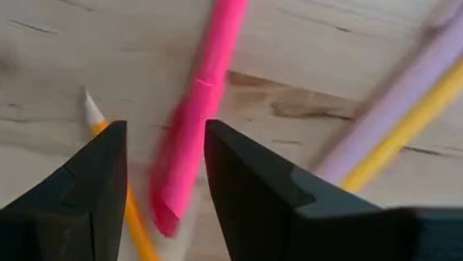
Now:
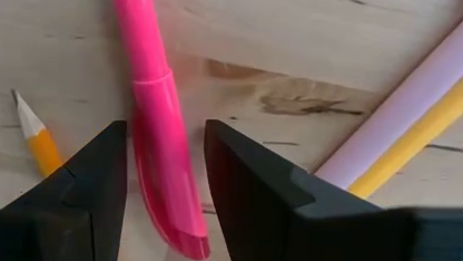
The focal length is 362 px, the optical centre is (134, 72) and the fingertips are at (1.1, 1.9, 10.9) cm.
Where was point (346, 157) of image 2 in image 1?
[339, 156]
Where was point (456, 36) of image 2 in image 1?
[420, 57]
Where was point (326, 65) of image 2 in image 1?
[322, 77]
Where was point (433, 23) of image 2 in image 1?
[401, 47]
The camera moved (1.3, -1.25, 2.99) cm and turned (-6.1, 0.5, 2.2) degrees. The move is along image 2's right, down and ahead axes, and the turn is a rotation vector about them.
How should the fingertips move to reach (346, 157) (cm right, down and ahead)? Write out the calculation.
Match in image 1: (339, 156)
Lens distortion: small
Without the rotation = (339, 156) rotated by (6.1, -0.5, -2.2) degrees = (334, 108)
Shift in y = 108 - 157 = -49 px
Pixels from centre = 108 - 72 = 36 px
Depth = (focal length * move down - pixels from centre * move ahead) / shift = (362 * (-1.25) - 36 * 2.99) / (-49) = (-452.5 - 107.64) / (-49) = -560.14 / (-49) = 11.4 cm
Right of the camera = (x - centre x) * depth / focal length = (346 - 134) * 11.4 / 362 = 6.7 cm
Down from the camera = (y - centre y) * depth / focal length = (157 - 72) * 11.4 / 362 = 2.7 cm
Offset = (right, down, depth) - fingertips = (6.7, 2.7, 11.4) - (1.1, 1.9, 10.9) = (5.6, 0.8, 0.5) cm
Between the fingers? no
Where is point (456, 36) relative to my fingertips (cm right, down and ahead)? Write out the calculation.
Match in image 1: (420, 57)
Lens distortion: small
Without the rotation = (420, 57) rotated by (6.1, -0.5, -2.2) degrees = (417, 7)
Shift in x = 417 - 456 = -39 px
Pixels from centre = 417 - 134 = 283 px
Depth = (focal length * move right - pixels from centre * move ahead) / shift = (362 * 1.3 - 283 * 2.99) / (-39) = (470.6 - 846.17) / (-39) = -375.57 / (-39) = 9.6 cm
Right of the camera = (x - centre x) * depth / focal length = (456 - 134) * 9.6 / 362 = 8.5 cm
Down from the camera = (y - centre y) * depth / focal length = (36 - 72) * 9.6 / 362 = -1.0 cm
Offset = (right, down, depth) - fingertips = (8.5, -1.0, 9.6) - (1.1, 1.9, 10.9) = (7.4, -2.9, -1.3) cm
Between the fingers? no
